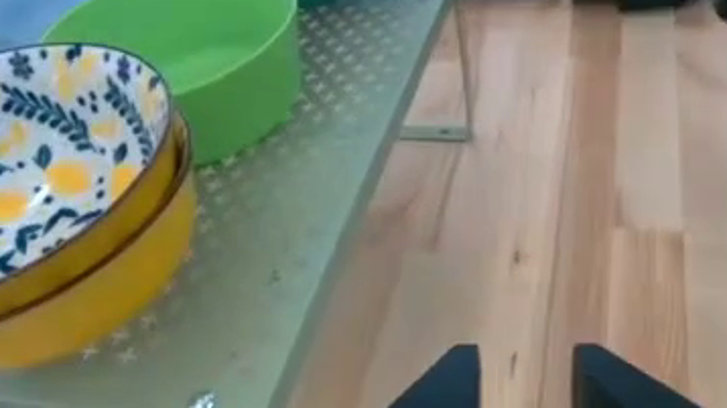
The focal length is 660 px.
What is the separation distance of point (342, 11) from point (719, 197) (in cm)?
26.0

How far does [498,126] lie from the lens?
1.623 ft

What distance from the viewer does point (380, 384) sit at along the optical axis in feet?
1.19

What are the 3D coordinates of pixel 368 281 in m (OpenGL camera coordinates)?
(0.004, -0.049, -0.417)

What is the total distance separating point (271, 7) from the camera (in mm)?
324

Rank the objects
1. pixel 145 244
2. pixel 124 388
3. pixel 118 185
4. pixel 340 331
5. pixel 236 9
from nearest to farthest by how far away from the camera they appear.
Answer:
pixel 145 244 < pixel 124 388 < pixel 118 185 < pixel 236 9 < pixel 340 331

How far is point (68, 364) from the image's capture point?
24.4 centimetres

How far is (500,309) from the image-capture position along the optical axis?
378 mm

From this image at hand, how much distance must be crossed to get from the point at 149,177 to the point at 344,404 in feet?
0.65

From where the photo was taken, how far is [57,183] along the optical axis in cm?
27.0

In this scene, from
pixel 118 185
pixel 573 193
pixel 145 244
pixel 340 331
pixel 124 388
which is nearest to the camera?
pixel 145 244

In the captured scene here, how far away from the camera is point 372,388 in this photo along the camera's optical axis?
36.2 centimetres

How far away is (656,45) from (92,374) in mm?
476

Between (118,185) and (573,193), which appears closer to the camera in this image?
(118,185)

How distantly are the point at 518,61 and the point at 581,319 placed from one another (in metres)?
0.26

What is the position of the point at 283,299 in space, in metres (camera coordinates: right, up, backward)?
(-0.028, -0.035, -0.242)

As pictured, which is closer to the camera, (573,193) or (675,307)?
(675,307)

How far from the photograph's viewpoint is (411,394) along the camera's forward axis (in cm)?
8.3

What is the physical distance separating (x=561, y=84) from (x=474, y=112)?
0.244 ft

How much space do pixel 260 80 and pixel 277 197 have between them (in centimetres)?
4.9

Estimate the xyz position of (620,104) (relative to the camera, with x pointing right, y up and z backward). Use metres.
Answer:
(0.194, 0.076, -0.481)

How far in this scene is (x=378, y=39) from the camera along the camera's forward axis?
35.0cm

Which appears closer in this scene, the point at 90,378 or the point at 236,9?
the point at 90,378
